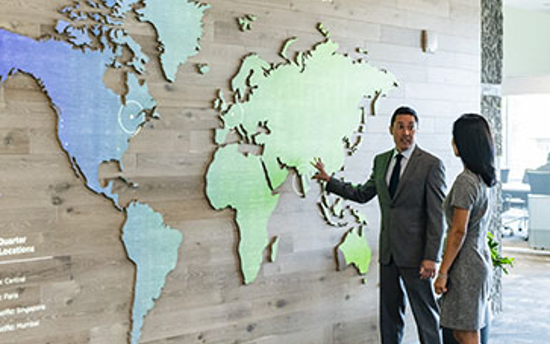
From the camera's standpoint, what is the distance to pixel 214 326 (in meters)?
5.56

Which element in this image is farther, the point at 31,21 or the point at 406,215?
the point at 406,215

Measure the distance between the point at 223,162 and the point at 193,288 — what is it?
73 centimetres

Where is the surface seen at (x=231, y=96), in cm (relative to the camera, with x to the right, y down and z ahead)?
(-25, -44, 560)

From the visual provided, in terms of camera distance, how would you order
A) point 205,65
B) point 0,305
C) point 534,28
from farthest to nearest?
1. point 534,28
2. point 205,65
3. point 0,305

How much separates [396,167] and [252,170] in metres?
0.90

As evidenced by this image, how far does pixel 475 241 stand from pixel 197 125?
169cm

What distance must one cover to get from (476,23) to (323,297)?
2.62 m

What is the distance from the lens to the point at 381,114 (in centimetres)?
657

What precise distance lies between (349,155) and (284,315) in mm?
1163

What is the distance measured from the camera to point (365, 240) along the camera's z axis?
6492mm

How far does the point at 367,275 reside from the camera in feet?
21.5

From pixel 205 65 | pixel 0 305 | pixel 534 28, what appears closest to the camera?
pixel 0 305

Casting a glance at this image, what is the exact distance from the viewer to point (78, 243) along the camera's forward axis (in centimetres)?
492

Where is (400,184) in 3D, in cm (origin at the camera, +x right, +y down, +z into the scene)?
(77, 7, 577)

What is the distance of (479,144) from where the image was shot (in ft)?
15.9

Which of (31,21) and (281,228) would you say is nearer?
(31,21)

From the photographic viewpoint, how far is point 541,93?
13127 mm

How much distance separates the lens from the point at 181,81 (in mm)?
5342

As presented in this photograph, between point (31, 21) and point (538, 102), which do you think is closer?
point (31, 21)

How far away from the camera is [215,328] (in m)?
5.57

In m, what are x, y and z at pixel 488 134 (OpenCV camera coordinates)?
(1.10, -0.19, 4.82)

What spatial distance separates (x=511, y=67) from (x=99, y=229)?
957cm
